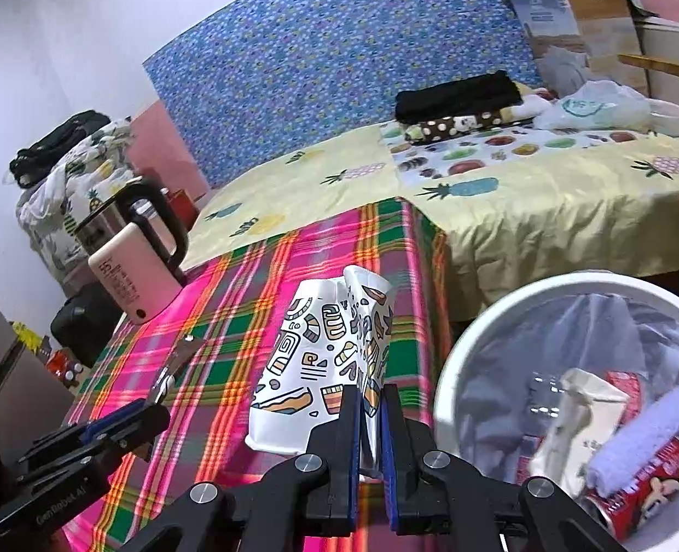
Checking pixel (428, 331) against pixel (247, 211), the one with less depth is pixel (428, 331).
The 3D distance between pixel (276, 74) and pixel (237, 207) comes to 63 centimetres.
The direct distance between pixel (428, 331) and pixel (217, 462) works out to 22 centimetres.
